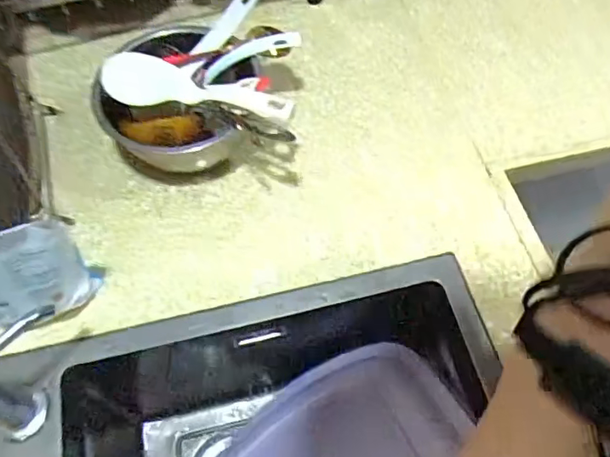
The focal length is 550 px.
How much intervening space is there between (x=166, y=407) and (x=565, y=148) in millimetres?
553

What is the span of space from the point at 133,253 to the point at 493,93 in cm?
46.1

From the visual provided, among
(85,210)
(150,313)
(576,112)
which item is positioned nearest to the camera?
(150,313)

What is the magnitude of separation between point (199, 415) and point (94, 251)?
0.256 metres

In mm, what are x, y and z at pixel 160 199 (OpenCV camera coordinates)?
(-153, -31, 577)

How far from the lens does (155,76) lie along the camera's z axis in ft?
1.767

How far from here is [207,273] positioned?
0.533 metres

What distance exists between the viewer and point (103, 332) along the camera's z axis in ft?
1.662

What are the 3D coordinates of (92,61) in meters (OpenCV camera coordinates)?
(-0.264, -0.208, 0.679)

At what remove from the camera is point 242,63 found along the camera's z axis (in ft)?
1.856

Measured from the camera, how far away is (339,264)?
1.755ft

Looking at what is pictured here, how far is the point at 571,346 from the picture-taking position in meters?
0.340

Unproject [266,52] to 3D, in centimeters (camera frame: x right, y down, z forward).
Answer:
(-4.0, -18.3, 56.5)

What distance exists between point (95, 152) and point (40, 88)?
0.400 ft

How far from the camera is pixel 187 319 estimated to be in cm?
50.9

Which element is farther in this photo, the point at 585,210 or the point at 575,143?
the point at 585,210

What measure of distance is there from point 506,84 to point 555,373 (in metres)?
0.440

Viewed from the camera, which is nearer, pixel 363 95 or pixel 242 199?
pixel 242 199

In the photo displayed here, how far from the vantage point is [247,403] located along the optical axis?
2.236 ft

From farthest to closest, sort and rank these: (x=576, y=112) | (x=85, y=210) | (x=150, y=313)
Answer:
(x=576, y=112), (x=85, y=210), (x=150, y=313)

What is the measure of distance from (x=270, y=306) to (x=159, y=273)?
0.116 meters

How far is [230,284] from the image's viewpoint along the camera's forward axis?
52.6cm

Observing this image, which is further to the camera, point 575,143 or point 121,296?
point 575,143
